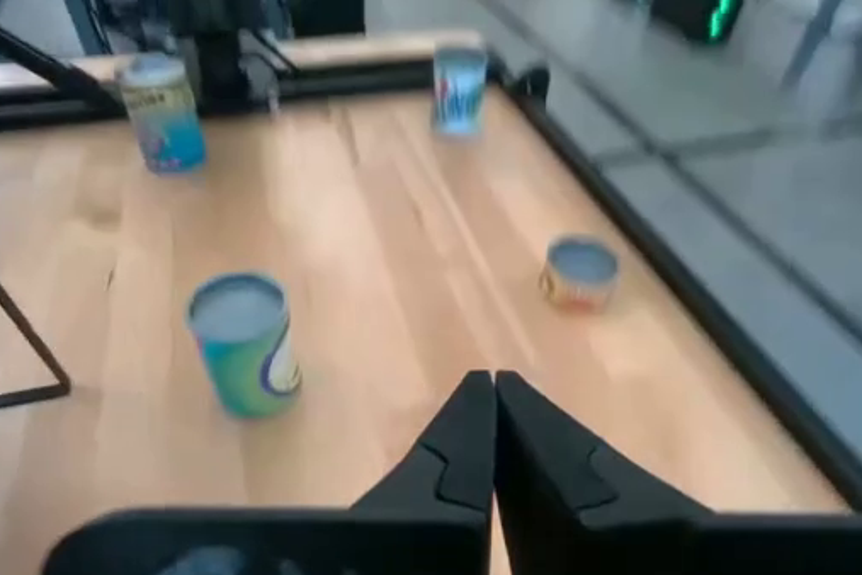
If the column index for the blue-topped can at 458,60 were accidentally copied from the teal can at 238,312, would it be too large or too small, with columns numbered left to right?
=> too small
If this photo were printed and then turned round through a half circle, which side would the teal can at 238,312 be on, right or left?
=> right
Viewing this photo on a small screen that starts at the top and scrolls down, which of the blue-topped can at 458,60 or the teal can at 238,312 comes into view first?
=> the blue-topped can
